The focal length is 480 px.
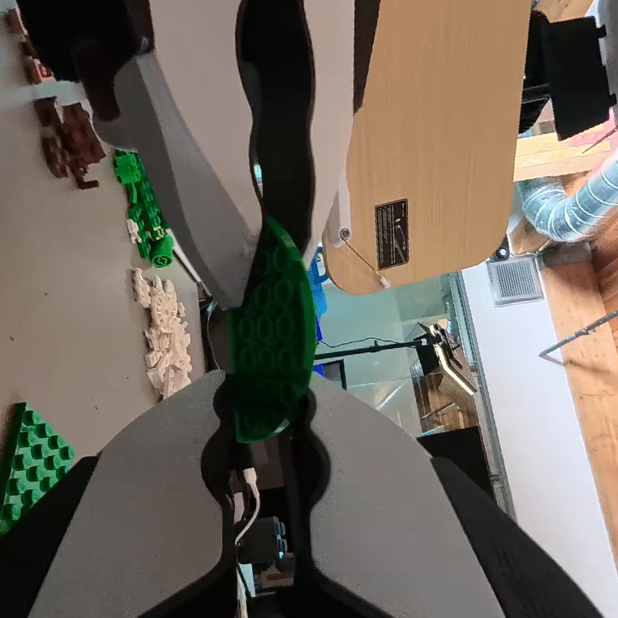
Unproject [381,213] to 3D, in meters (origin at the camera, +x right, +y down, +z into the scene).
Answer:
(0.075, -0.095, 0.551)

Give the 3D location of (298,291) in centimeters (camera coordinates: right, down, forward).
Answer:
(-0.3, -0.3, 11.3)

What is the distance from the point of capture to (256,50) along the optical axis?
0.456ft

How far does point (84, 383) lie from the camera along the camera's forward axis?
0.197 meters

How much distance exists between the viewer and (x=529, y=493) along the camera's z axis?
3.668 meters

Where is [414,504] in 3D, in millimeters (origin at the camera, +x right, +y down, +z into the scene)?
(19, 35, 80)

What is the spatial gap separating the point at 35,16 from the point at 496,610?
15.0 cm

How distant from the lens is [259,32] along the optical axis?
0.137 metres

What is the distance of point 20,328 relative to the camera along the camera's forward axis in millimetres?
156

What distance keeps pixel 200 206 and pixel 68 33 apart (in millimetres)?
47

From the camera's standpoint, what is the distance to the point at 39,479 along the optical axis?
0.136 meters

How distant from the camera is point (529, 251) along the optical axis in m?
4.236

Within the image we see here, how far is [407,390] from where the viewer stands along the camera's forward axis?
4116 millimetres

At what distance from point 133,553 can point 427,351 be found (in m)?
1.797

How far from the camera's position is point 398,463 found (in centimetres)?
9.1
